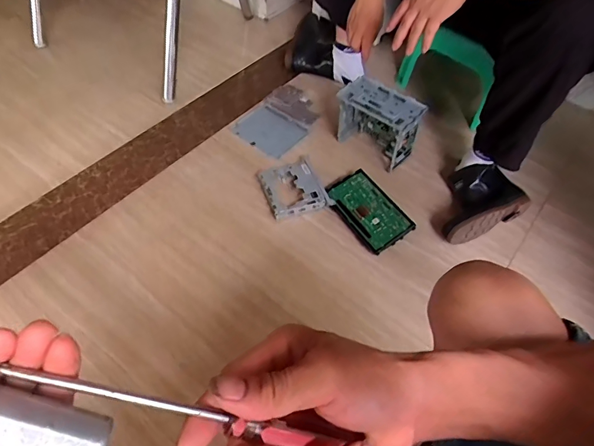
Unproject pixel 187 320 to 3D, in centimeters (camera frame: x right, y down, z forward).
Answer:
(-21.7, 19.3, 84.0)

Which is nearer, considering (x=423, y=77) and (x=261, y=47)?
(x=423, y=77)

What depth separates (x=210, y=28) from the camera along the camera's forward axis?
1473 millimetres

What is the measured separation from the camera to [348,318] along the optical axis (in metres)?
0.84

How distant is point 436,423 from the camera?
0.857 feet

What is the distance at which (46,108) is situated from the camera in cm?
120.1

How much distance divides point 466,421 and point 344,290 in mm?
618

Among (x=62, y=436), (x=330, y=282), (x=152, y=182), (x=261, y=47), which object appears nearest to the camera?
(x=62, y=436)

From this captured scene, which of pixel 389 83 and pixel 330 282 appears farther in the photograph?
pixel 389 83

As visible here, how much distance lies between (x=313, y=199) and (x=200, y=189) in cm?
28.4

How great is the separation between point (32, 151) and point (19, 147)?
0.04 meters

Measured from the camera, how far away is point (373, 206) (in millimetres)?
976

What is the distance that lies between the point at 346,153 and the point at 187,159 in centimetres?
41.0

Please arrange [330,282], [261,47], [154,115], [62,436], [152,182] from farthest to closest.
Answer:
[261,47] → [154,115] → [152,182] → [330,282] → [62,436]

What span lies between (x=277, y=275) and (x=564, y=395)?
2.158ft

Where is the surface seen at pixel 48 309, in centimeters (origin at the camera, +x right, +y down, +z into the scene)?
(-48.4, 16.9, 82.3)

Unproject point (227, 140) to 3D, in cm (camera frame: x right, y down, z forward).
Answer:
(-18.2, -21.6, 111.4)

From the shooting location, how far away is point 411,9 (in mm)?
706

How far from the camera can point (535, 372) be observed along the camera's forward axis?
0.28m

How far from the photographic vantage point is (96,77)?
128.1 centimetres

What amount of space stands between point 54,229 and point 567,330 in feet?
3.18

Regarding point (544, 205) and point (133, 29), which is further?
point (133, 29)

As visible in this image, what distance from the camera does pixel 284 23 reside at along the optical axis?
4.652ft
